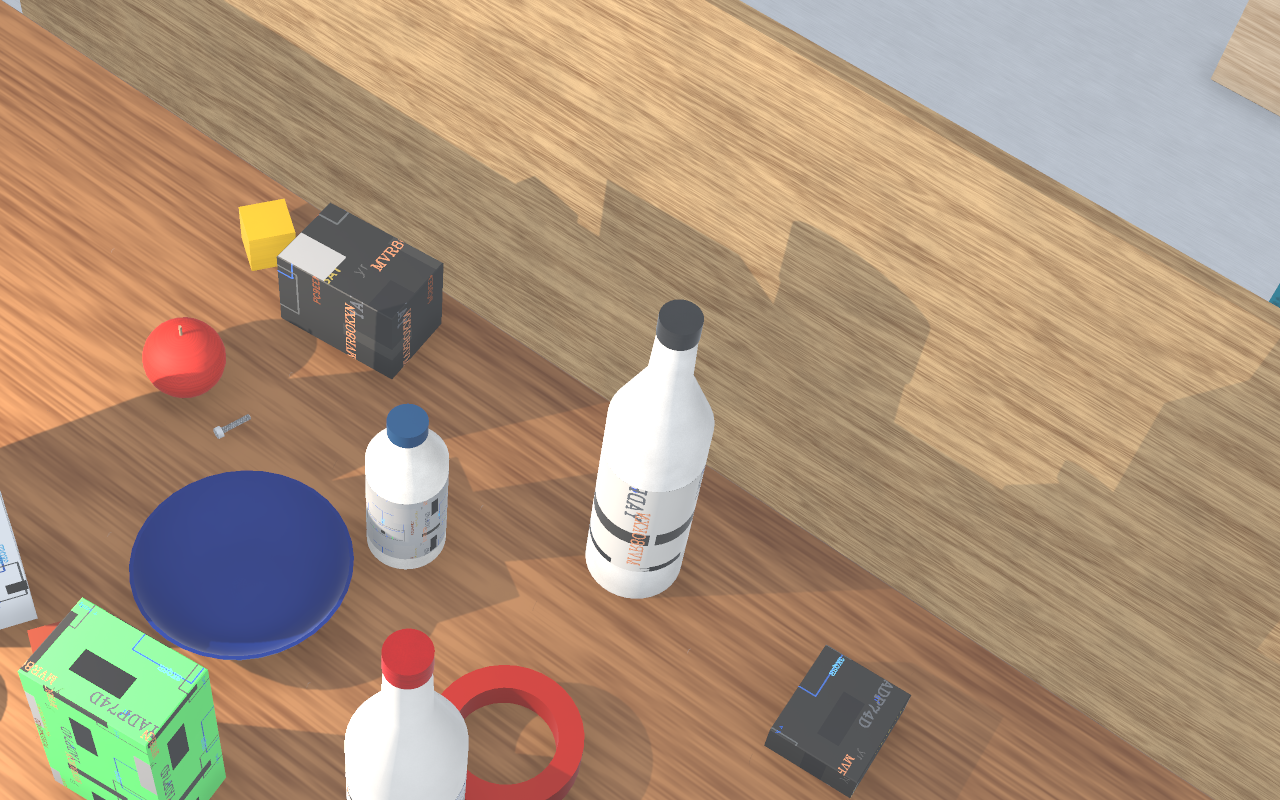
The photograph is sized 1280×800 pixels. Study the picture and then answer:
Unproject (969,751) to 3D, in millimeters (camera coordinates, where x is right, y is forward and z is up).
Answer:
(246, 1389, -263)

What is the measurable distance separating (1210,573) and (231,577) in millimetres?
823

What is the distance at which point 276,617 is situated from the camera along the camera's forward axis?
1.388 metres

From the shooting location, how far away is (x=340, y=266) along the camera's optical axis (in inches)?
58.86

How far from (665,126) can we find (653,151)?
3.9cm

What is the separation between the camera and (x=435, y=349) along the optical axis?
1557 mm

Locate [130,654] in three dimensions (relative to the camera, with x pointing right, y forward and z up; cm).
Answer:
(-32.4, 118.3, -16.2)

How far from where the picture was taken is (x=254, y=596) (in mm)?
1396

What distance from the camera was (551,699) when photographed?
1.350 m

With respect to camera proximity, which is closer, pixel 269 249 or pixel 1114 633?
pixel 269 249

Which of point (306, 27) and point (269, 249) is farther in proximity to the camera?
point (306, 27)

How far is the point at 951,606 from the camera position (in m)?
1.864

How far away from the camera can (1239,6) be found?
3.150m

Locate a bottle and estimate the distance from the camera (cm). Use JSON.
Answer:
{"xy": [652, 464], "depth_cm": 128.8}

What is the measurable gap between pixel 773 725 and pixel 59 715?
1.634 feet

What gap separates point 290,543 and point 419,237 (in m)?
0.672

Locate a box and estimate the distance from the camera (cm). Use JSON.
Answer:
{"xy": [837, 720], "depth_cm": 136.1}

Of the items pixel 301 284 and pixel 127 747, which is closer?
pixel 127 747

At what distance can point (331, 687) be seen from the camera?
4.473 feet
